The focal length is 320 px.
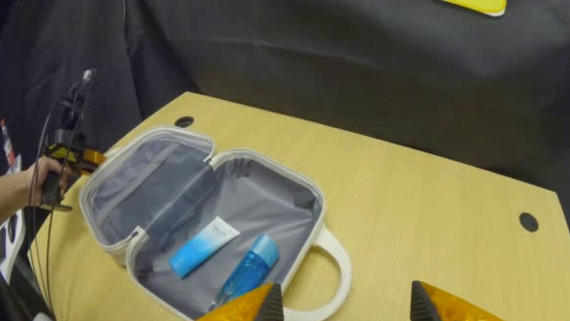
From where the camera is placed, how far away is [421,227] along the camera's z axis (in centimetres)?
49.5

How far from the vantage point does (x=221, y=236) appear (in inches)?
17.68

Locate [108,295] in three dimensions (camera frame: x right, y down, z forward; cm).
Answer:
(-27.9, 21.8, 38.7)

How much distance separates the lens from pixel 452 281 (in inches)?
15.62

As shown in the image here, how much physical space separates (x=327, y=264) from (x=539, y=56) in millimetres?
593

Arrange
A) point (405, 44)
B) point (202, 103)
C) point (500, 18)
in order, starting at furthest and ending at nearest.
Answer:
point (202, 103) > point (405, 44) > point (500, 18)

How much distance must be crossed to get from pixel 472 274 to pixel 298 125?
53.6 centimetres

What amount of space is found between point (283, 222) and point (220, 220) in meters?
0.10

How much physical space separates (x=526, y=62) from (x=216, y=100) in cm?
77.4

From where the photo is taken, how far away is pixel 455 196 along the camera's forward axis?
1.819 ft

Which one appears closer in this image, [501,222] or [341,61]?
[501,222]

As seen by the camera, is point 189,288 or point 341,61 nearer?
point 189,288

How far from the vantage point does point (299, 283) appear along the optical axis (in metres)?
0.42

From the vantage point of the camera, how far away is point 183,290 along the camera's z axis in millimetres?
388

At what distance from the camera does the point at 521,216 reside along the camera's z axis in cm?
49.1

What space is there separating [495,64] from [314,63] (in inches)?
16.39

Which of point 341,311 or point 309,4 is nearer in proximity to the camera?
point 341,311

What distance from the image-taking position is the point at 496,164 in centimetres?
64.0

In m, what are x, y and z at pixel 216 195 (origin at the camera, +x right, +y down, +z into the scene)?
(-0.115, 0.063, 0.520)

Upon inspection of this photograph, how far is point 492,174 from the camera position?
1.985 ft

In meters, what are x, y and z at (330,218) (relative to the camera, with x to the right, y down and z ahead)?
(0.076, 0.110, 0.525)

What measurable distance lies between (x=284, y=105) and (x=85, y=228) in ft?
1.97

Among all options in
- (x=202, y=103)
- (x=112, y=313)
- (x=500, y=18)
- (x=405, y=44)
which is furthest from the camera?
(x=202, y=103)
